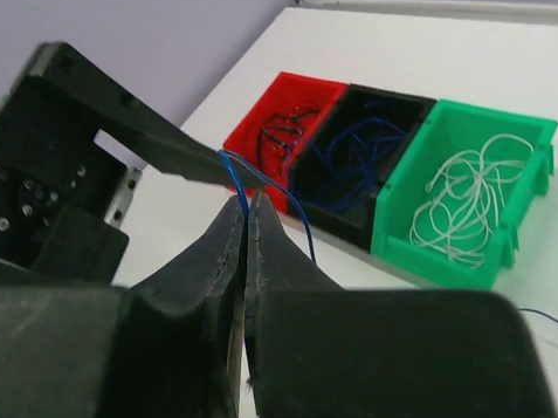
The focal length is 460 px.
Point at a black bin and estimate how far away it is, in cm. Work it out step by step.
Location: (338, 205)
Endpoints: (321, 227), (382, 90)
Size in pixels = sqrt((382 - 321)**2 + (227 - 90)**2) = 150 px
True size ~ 17.8 cm
Distance from the camera = focal length * true size / size in pixels = 460 * 17.8 / 150 = 54.6 cm
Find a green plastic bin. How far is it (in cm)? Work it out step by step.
Location: (455, 127)
Endpoints: (423, 277), (501, 111)
Size in pixels = sqrt((501 - 423)**2 + (277 - 111)**2) = 183 px
True size ~ 17.9 cm
Distance from the camera = focal length * true size / size in pixels = 460 * 17.9 / 183 = 45.0 cm
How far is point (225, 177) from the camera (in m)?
0.246
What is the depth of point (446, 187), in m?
0.505
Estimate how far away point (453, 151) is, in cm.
52.0
